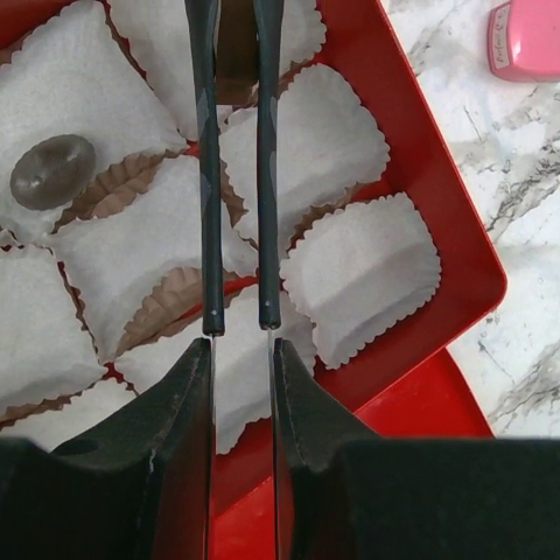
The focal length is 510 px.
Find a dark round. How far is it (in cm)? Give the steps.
Position in the image: (53, 173)
Opposite edges: (14, 196), (95, 148)
Apparent size = √((95 − 14)² + (196 − 148)²) = 94 px
Real size ≈ 3.7 cm
Depth = focal length × real size ÷ apparent size = 510 × 3.7 ÷ 94 = 20.1 cm
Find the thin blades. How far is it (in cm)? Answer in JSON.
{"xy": [207, 175], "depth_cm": 14.1}
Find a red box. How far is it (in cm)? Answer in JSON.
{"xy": [457, 251], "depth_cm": 24.2}
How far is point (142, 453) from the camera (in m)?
0.069
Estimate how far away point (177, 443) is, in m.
0.076
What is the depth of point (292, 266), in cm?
23.8
